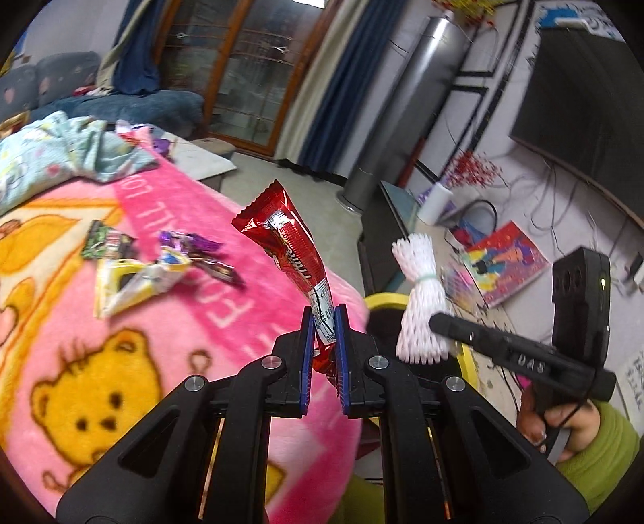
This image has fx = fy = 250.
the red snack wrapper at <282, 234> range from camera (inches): 4.1
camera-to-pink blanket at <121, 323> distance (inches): 6.8
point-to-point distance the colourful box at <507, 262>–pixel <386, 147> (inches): 49.0
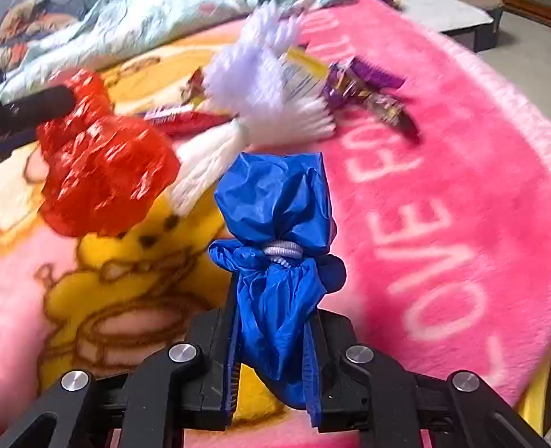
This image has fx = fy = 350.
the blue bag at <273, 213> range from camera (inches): 4.3
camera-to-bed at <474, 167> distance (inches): 8.2
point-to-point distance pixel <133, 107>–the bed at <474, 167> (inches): 14.4
